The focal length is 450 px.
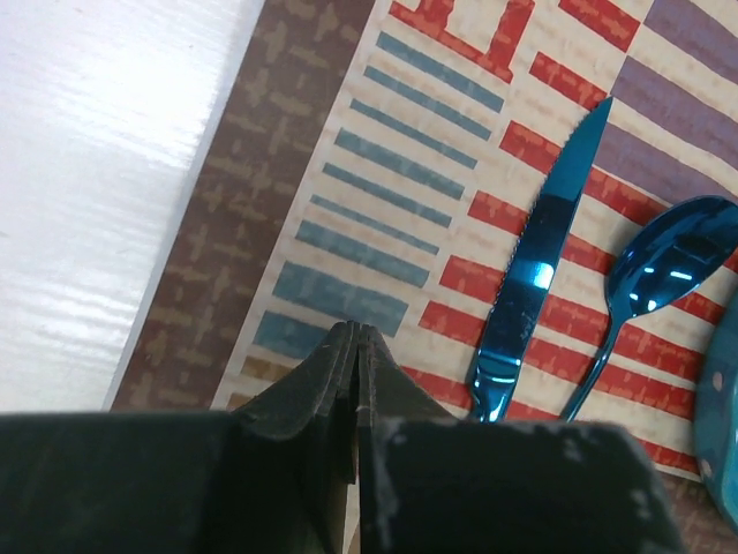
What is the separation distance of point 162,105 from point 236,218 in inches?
1.49

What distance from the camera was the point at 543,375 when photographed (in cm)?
17.9

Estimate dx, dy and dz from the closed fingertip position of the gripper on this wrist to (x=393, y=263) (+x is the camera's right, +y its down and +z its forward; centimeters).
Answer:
(1.1, -2.2, 0.4)

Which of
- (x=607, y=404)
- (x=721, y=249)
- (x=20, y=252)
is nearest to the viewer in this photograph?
(x=20, y=252)

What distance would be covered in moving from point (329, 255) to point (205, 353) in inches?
2.00

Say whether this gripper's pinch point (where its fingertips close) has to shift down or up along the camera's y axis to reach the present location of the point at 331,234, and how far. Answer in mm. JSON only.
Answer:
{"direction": "up", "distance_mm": 31}

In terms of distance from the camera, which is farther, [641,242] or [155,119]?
[641,242]

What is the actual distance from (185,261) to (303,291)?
0.038m

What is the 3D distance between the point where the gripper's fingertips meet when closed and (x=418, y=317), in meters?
0.023

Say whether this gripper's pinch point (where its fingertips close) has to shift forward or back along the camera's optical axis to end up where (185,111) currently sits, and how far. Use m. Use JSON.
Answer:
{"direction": "back", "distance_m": 0.019}

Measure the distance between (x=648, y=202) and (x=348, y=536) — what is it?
16.0 centimetres

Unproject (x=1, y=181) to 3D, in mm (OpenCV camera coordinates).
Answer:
(-102, -27, 123)

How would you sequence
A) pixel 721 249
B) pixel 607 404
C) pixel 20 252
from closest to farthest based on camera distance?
pixel 20 252
pixel 721 249
pixel 607 404

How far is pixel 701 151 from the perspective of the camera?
17.5 cm

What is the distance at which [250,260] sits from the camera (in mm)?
143

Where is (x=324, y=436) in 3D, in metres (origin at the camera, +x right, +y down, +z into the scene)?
(-0.007, 0.023, 0.066)

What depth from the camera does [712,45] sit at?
0.551 ft

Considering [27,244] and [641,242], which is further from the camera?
[641,242]

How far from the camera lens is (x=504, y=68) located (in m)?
0.151

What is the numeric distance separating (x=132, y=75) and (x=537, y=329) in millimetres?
159

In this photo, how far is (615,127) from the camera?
6.48 inches

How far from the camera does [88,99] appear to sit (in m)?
0.124

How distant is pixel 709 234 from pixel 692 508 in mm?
143

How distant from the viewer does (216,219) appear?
138 mm

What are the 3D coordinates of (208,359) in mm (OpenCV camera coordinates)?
(-54, 25, 145)

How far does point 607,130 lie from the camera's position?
164 millimetres

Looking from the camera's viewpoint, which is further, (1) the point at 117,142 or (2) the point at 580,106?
(2) the point at 580,106
